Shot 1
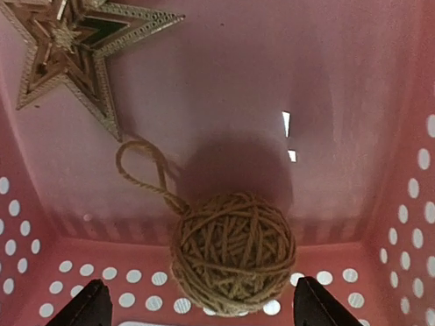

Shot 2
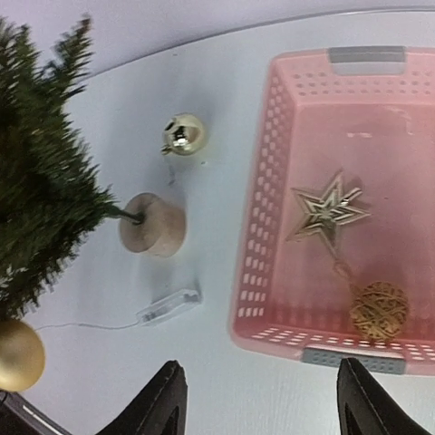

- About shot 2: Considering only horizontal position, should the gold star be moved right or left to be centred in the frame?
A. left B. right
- A
